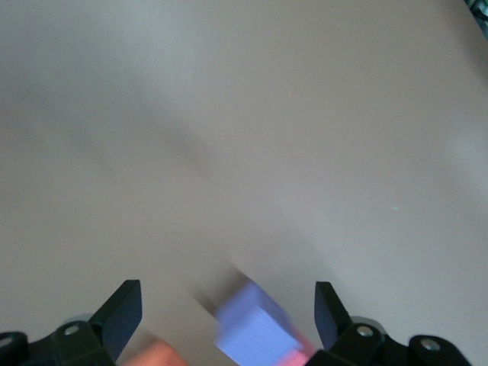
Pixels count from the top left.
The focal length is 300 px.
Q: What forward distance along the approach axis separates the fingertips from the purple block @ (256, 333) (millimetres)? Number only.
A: 128
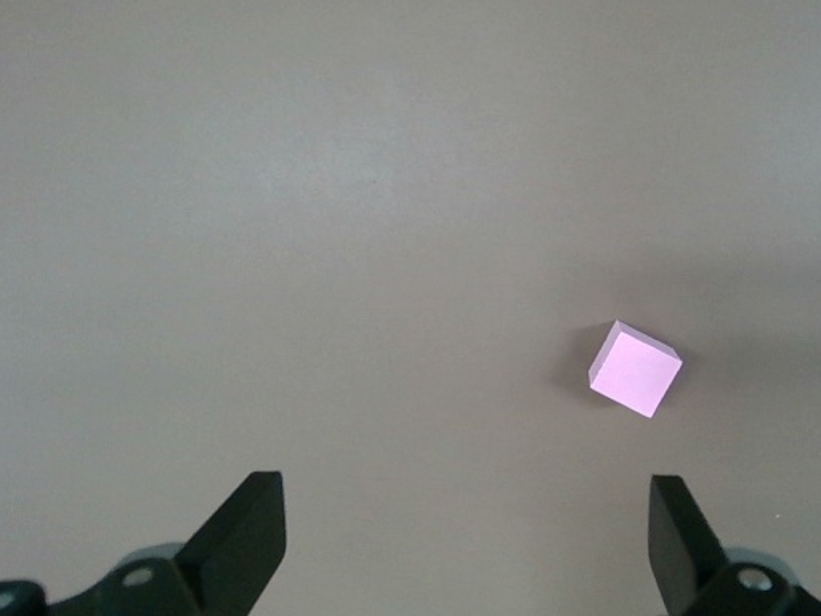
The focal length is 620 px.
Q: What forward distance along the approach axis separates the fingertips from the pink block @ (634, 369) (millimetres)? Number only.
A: 398
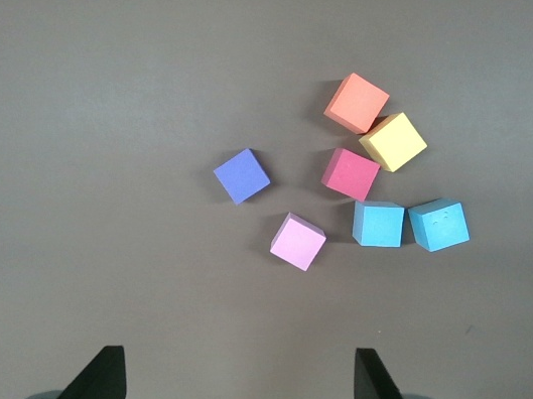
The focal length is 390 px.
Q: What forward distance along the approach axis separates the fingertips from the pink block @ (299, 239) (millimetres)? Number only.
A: 422
